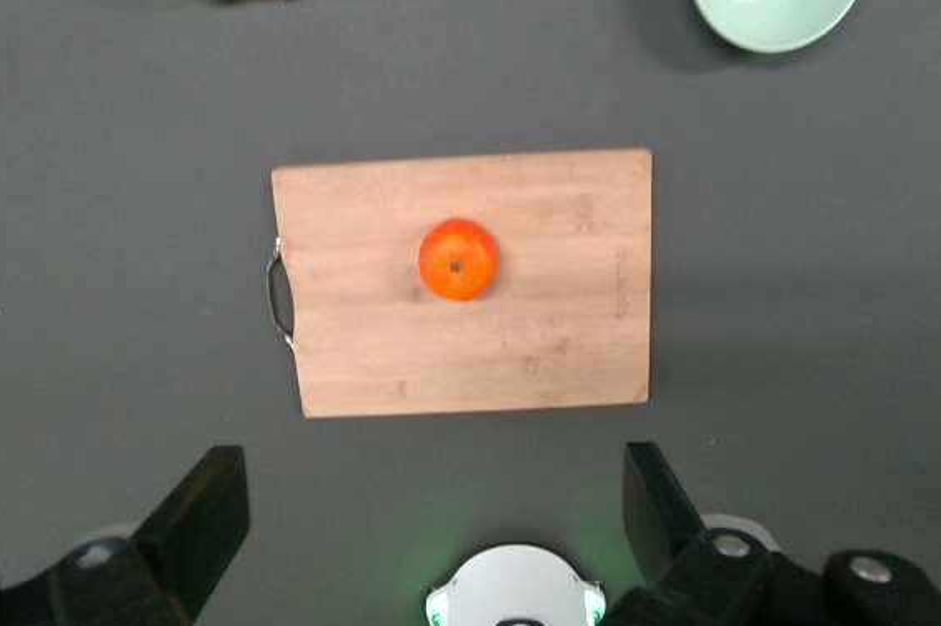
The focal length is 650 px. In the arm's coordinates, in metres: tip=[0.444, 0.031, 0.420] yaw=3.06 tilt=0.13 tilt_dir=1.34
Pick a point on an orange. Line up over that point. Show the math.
Orange: pixel (460, 252)
Going straight down, the gripper lands at: (474, 212)
Offset right in the picture ≈ -0.011 m
Offset up in the picture ≈ -0.024 m
Picture right, in the arm's axes = (cos(yaw), sin(yaw)) = (cos(3.06), sin(3.06)) = (-0.997, 0.082)
Picture up, in the arm's axes = (-sin(yaw), cos(yaw)) = (-0.082, -0.997)
Move = offset right × picture right + offset up × picture up = -0.011 × (-0.997, 0.082) + (-0.024) × (-0.082, -0.997) = (0.013, 0.023) m
New position = tip + move = (0.444, 0.031) + (0.013, 0.023) = (0.457, 0.054) m
Length of the move = √(0.013² + 0.023²) = 0.026 m
Lined up already (within 0.02 m)? 0.026 ≥ 0.02, so no
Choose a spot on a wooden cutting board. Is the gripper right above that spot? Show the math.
Wooden cutting board: pixel (557, 335)
Going straight down, the gripper lands at: (474, 212)
Offset right in the picture ≈ 0.073 m
Offset up in the picture ≈ -0.116 m
Picture right, in the arm's axes = (cos(yaw), sin(yaw)) = (cos(3.06), sin(3.06)) = (-0.997, 0.082)
Picture up, in the arm's axes = (-sin(yaw), cos(yaw)) = (-0.082, -0.997)
Move = offset right × picture right + offset up × picture up = 0.073 × (-0.997, 0.082) + (-0.116) × (-0.082, -0.997) = (-0.063, 0.122) m
New position = tip + move = (0.444, 0.031) + (-0.063, 0.122) = (0.381, 0.153) m
Length of the move = √((-0.063)² + 0.122²) = 0.137 m
Lined up (within 0.02 m)? 0.137 ≥ 0.02, so no
